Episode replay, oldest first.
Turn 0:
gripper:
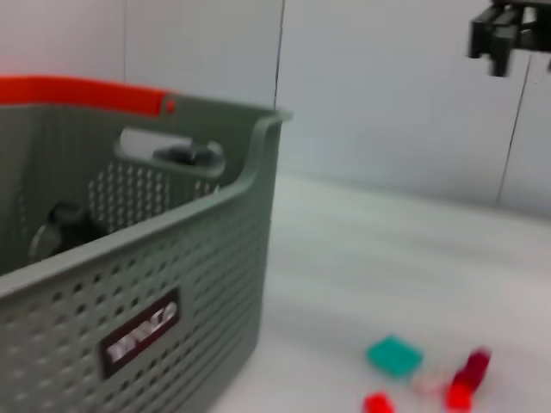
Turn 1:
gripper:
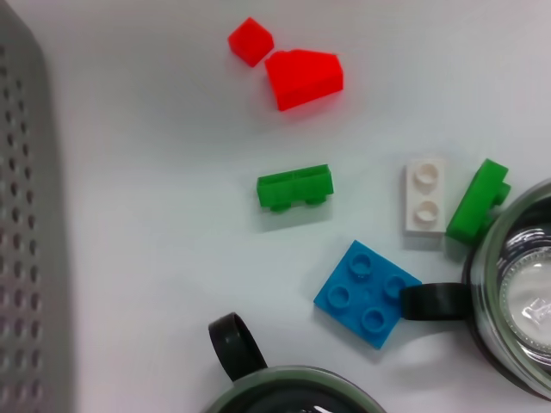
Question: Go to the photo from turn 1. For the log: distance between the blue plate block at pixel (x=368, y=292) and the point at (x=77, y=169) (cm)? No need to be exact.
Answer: 14 centimeters

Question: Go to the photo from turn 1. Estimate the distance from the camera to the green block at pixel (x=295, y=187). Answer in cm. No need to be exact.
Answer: 22 centimeters

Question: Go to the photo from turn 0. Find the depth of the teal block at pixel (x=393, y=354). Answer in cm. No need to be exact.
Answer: 41 centimeters

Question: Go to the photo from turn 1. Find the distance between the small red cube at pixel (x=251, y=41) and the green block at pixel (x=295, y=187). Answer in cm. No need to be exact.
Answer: 8 centimeters

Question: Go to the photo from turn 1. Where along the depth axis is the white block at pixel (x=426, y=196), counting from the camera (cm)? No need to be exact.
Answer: 22 centimeters

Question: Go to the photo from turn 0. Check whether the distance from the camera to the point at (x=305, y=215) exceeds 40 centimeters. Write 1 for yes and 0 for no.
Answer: 1

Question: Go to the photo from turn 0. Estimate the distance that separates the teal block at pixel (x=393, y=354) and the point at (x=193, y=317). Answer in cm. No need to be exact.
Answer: 19 centimeters

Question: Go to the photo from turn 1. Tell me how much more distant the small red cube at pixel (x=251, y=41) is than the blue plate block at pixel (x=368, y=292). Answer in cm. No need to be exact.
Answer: 4 centimeters

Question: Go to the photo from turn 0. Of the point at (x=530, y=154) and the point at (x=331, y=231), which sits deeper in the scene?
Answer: The point at (x=530, y=154)

